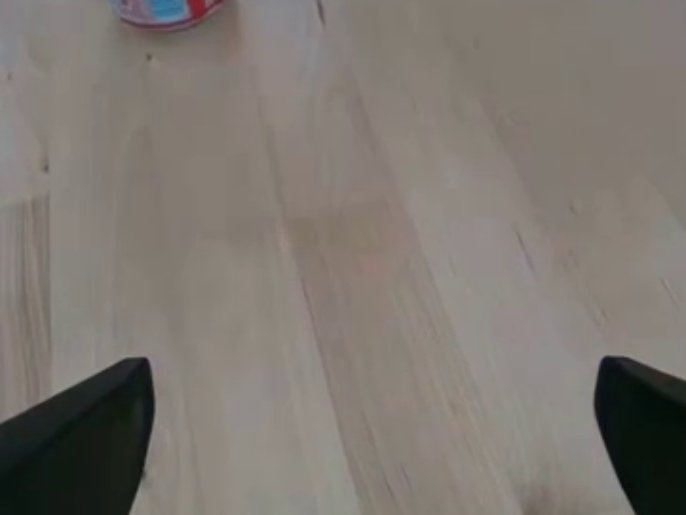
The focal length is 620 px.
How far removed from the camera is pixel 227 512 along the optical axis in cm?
18.8

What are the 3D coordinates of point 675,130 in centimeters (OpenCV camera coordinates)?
(13.5, -5.2, 26.0)

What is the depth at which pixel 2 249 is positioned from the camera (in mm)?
247

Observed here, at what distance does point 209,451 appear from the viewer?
0.652 ft

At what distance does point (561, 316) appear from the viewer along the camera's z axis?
21.8 centimetres

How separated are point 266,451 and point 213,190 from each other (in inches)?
4.39

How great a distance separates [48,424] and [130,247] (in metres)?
0.177

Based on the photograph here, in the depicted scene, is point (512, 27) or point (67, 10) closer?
point (512, 27)

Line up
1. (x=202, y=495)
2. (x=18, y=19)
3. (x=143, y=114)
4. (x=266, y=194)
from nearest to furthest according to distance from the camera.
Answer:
(x=202, y=495), (x=266, y=194), (x=143, y=114), (x=18, y=19)

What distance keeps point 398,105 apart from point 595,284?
11.3 centimetres

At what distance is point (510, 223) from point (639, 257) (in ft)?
0.154

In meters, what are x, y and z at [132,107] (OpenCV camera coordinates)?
(-0.098, -0.069, 0.286)

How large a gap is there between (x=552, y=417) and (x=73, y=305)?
17.6cm

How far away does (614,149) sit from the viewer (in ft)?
0.841

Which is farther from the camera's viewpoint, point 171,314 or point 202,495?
point 171,314

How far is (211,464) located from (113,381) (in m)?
0.116

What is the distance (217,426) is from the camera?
20.3cm

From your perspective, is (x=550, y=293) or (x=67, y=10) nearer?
(x=550, y=293)

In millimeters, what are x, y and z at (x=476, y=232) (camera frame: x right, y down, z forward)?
(50, -9, 238)

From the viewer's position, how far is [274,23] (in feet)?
1.021

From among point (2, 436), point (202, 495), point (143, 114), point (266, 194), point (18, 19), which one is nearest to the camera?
point (2, 436)

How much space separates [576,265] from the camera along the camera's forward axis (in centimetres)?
22.9

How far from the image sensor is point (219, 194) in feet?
0.837
